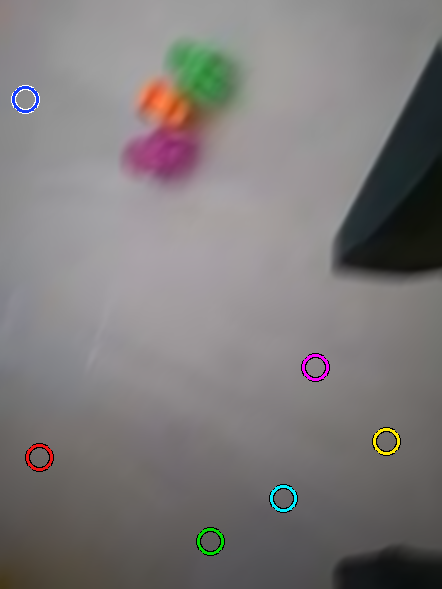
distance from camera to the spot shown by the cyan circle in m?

Around 0.279 metres.

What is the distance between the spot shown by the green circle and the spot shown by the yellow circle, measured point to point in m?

Around 0.082 metres.

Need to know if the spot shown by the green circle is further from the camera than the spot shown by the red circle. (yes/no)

No.

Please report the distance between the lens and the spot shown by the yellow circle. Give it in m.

Around 0.254 metres.

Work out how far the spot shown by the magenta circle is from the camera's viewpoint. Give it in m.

Around 0.286 metres.

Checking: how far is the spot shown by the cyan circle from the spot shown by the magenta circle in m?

Around 0.043 metres.

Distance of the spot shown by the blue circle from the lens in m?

Around 0.505 metres.

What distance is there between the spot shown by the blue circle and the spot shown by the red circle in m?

Around 0.205 metres.

